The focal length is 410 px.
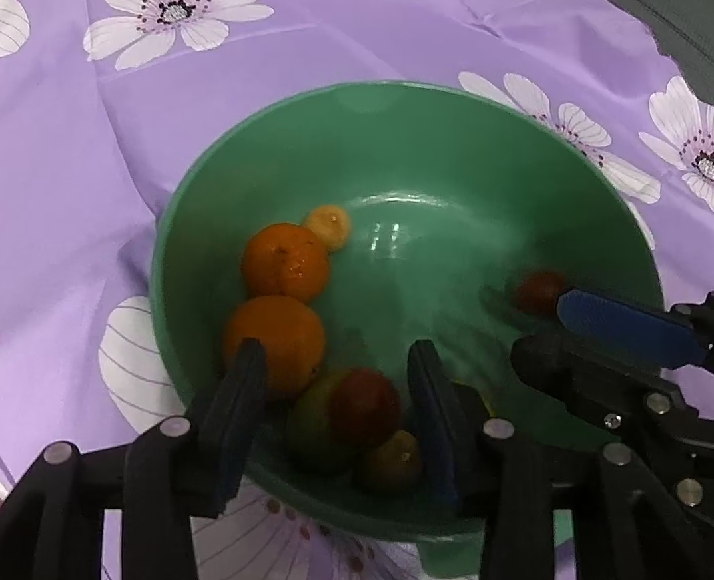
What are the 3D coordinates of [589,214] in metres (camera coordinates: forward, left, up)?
(0.183, -0.120, 0.036)

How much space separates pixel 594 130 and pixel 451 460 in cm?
43.8

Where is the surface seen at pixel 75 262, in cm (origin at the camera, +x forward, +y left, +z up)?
(18.4, 15.3, 1.1)

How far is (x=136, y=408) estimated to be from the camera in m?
0.154

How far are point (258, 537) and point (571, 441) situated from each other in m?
0.129

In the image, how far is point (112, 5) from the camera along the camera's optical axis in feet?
1.081

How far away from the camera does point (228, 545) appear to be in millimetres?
137

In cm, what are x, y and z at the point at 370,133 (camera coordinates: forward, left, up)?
(21.1, -0.8, 8.5)

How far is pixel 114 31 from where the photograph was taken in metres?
0.341

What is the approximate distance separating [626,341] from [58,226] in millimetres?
305

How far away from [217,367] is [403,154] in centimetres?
15.3

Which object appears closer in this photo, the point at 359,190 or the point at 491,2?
the point at 359,190

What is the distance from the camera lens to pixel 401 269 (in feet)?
0.743

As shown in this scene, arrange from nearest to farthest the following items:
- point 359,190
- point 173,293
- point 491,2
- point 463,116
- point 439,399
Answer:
1. point 439,399
2. point 173,293
3. point 463,116
4. point 359,190
5. point 491,2

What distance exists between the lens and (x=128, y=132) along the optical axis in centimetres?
25.4

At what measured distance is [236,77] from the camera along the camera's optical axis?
309 millimetres

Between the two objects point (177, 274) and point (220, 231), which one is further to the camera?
point (220, 231)

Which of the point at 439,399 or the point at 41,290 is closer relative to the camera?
the point at 439,399

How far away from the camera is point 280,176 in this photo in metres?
0.198

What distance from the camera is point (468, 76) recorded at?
0.379 meters

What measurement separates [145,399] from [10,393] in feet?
0.265

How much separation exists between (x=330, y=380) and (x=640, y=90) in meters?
0.568

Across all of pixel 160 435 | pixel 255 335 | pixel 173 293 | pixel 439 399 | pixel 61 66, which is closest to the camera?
pixel 160 435
